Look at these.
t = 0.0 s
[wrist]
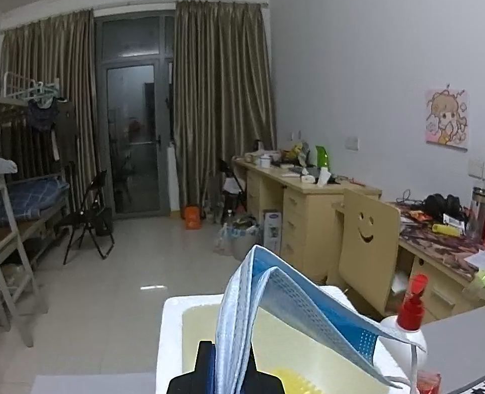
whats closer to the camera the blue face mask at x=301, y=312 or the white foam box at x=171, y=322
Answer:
blue face mask
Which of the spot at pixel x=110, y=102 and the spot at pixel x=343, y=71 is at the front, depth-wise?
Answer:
spot at pixel x=343, y=71
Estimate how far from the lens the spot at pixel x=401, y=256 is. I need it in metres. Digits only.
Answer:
1.05
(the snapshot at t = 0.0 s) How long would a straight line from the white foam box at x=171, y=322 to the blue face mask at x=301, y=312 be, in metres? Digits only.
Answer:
0.16
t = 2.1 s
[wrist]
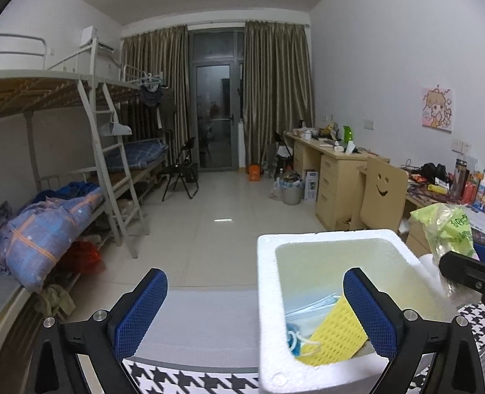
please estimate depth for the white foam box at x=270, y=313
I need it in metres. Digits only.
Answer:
0.14
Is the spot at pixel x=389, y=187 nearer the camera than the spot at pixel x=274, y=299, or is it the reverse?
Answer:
spot at pixel x=274, y=299
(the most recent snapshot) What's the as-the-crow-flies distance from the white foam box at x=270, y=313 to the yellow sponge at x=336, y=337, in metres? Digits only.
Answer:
0.11
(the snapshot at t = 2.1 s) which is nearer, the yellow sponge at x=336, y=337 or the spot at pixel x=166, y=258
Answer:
yellow sponge at x=336, y=337
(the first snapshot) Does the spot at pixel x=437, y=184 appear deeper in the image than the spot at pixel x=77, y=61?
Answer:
no
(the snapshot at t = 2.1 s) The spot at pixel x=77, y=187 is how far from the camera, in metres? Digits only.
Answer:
1.28
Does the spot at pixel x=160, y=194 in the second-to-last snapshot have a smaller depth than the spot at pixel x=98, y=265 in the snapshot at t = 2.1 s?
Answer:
no
